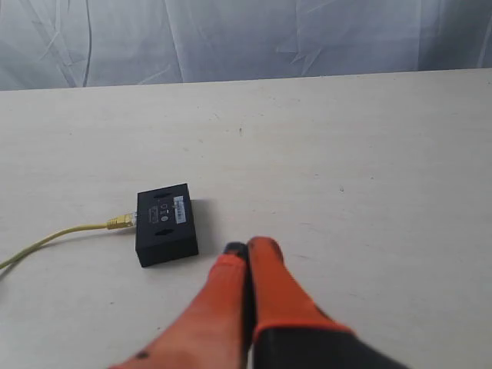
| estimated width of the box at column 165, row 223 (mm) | 55 |
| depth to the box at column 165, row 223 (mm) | 359 |
